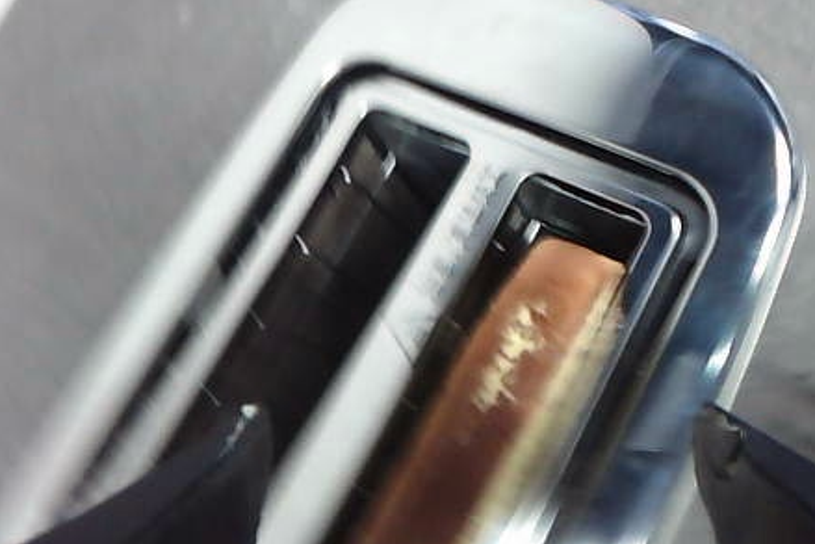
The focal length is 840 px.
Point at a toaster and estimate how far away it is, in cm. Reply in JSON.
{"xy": [472, 114], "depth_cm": 23.8}
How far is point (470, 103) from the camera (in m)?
0.239
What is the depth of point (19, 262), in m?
0.476
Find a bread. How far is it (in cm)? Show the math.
Location: (520, 375)
Opposite edges: (415, 433), (519, 494)
Apparent span = sqrt((519 - 415)^2 + (494 - 433)^2) = 121 px
Physical span: about 2.3 cm
Depth = focal length * physical span / apparent span = 840 * 2.3 / 121 = 16.0 cm
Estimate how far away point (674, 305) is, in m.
0.207
